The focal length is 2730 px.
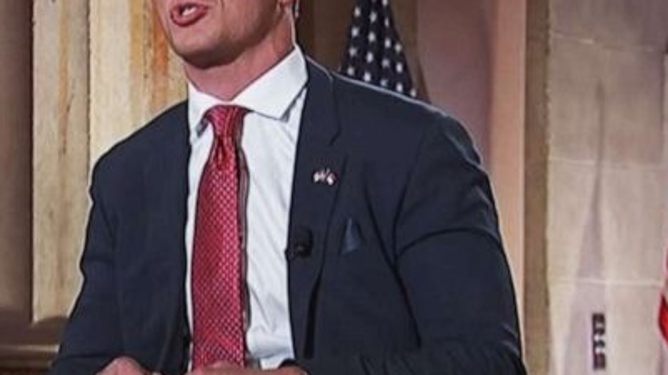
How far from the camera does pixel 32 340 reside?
799 centimetres

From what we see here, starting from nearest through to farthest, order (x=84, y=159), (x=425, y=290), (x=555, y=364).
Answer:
(x=425, y=290), (x=84, y=159), (x=555, y=364)

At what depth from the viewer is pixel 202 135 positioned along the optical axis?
11.1ft

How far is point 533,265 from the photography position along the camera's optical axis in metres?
10.7

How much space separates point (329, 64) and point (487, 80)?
0.63 metres

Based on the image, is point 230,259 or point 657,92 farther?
point 657,92

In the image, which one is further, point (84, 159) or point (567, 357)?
point (567, 357)

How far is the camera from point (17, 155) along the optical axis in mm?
8072

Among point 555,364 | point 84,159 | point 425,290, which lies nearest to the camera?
point 425,290

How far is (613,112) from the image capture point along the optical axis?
36.2 ft

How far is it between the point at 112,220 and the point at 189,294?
21 cm

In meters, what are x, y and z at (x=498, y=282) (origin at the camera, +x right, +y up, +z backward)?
(0.19, -0.11, -3.24)

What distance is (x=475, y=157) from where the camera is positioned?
3.35 meters

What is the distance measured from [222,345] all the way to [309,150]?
26cm

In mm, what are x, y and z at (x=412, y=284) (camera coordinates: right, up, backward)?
(93, -115, -3270)

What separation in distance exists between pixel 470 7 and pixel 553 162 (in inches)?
29.0

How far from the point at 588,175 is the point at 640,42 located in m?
0.63

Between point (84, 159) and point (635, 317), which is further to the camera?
point (635, 317)

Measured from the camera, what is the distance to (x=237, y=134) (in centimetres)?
335

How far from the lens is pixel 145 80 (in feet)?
26.4

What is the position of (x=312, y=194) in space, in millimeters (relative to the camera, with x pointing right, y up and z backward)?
(-26, -8, -3285)

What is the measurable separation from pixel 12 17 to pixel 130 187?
4.76 metres

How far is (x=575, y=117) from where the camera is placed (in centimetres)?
1086
